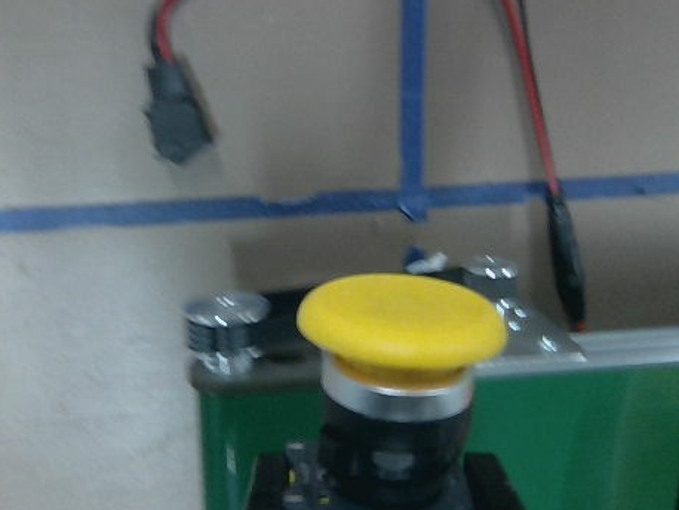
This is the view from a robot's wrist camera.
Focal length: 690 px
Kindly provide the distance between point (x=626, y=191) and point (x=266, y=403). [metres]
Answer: 0.176 meters
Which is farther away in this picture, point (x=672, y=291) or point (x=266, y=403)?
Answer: Point (x=672, y=291)
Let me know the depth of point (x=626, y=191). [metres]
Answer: 0.285 meters
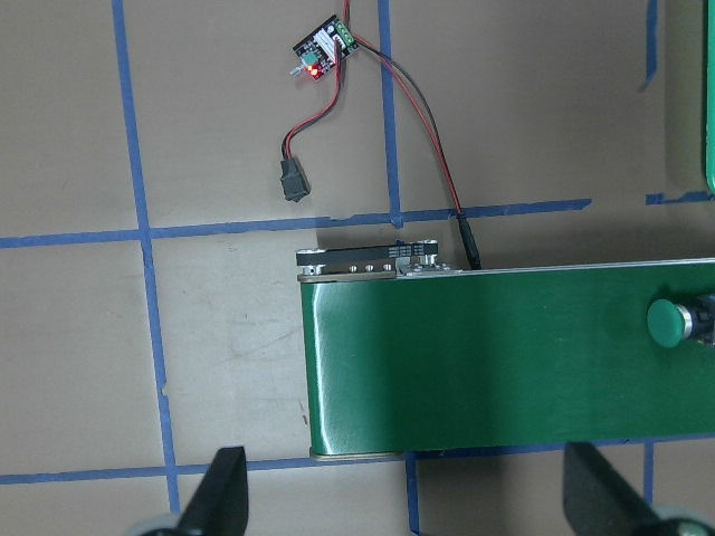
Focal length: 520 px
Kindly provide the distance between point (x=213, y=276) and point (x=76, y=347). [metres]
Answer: 0.154 meters
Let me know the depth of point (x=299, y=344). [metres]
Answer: 0.506 meters
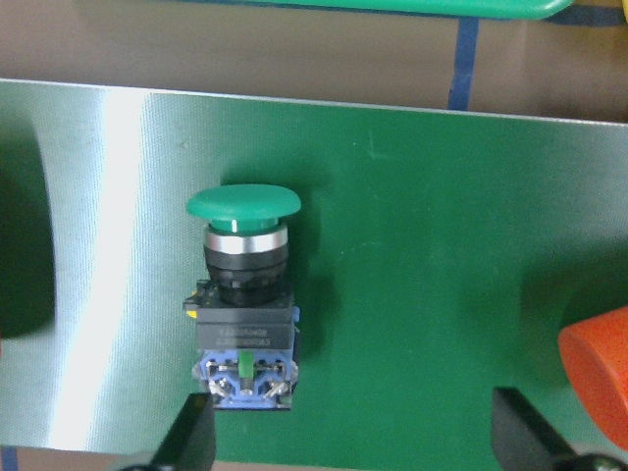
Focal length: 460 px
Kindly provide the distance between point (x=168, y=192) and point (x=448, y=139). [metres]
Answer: 0.106 meters
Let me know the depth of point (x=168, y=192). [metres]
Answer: 0.172 meters
